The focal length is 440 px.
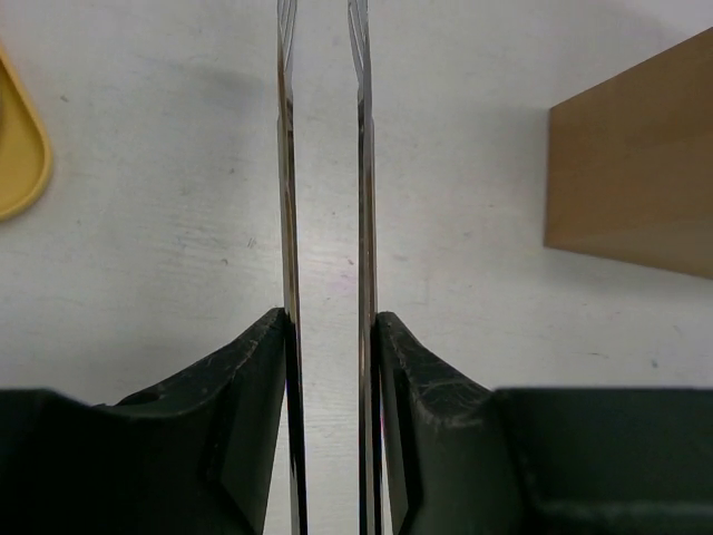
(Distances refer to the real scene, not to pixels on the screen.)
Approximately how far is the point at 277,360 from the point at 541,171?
1.033 ft

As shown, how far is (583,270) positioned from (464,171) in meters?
0.141

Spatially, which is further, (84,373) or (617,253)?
(617,253)

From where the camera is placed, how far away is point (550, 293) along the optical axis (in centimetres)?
35.6

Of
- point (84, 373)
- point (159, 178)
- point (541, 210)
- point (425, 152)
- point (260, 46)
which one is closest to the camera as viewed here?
point (84, 373)

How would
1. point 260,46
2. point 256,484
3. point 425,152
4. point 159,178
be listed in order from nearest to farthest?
1. point 256,484
2. point 159,178
3. point 260,46
4. point 425,152

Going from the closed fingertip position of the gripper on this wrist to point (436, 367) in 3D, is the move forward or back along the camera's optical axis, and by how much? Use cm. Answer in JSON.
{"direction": "back", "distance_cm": 5.6}

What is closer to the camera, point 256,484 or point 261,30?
point 256,484

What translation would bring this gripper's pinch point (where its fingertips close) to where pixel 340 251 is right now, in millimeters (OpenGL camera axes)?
(0, 30, -143)

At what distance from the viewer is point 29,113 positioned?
0.729 ft

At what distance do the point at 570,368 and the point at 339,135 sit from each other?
26.4 cm

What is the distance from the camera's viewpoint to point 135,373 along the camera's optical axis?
0.795ft

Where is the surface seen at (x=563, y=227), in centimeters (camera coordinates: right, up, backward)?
(16.9, 3.4, -34.1)

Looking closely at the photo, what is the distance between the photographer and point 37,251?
0.229 metres

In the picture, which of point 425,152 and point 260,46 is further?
point 425,152

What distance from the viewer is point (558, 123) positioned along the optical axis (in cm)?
35.7

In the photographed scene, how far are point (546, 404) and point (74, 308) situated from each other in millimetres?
258

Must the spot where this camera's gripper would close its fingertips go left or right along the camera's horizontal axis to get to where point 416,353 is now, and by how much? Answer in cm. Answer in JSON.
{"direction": "right", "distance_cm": 2.1}

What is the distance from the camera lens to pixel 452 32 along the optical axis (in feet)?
1.107

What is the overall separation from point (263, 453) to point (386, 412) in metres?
0.033

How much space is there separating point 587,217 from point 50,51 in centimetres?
35.9

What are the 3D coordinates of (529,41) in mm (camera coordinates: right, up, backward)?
(154, 194, -366)

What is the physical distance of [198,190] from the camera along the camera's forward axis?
10.29 inches

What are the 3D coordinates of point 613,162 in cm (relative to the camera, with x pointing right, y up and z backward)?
(18.6, 7.7, -30.4)

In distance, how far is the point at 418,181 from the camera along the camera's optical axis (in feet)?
1.042

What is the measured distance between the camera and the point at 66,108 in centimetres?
23.8

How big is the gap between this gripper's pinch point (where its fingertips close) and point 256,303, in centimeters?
13.0
